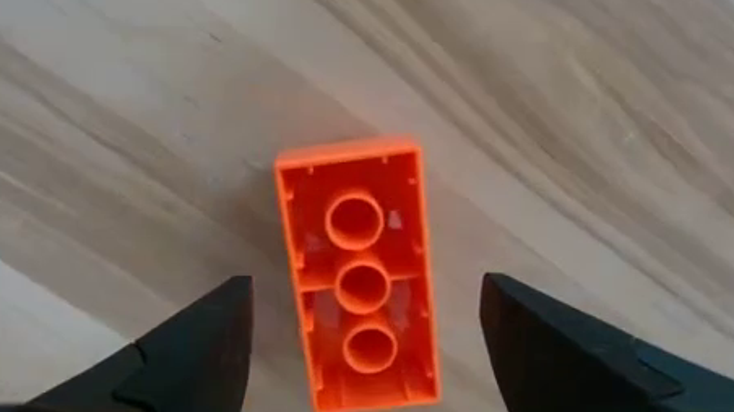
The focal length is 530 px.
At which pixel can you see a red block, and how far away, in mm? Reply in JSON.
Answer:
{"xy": [358, 278], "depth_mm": 126}

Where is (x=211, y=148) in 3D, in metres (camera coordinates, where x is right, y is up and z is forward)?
(-0.041, 0.015, 0.136)

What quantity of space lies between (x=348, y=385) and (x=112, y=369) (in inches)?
2.94

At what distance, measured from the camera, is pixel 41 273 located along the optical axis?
0.458 feet

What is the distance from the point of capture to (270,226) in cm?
14.3

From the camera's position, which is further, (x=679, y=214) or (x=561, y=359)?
(x=679, y=214)

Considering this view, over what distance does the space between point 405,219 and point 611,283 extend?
7.5 centimetres

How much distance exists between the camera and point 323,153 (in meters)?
0.120

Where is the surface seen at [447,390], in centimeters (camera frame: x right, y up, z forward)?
(2.4, -5.6, 16.3)

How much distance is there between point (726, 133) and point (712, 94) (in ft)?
0.039

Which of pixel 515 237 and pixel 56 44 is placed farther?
pixel 515 237

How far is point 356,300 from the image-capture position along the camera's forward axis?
12.4 centimetres

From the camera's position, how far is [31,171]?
0.433 feet

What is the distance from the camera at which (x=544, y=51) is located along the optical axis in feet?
0.454

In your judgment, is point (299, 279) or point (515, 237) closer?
point (299, 279)

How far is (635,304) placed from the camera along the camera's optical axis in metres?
0.161

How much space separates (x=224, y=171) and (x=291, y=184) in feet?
0.096

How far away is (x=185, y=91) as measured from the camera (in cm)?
13.1
